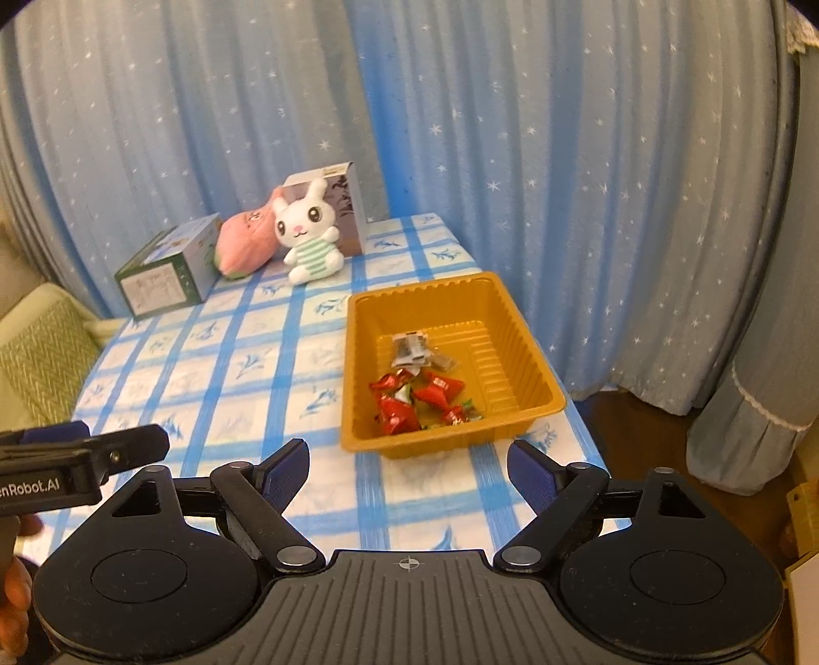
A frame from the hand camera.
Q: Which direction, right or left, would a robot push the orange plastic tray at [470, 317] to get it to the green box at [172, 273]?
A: left
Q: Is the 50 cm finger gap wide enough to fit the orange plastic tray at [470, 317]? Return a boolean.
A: true
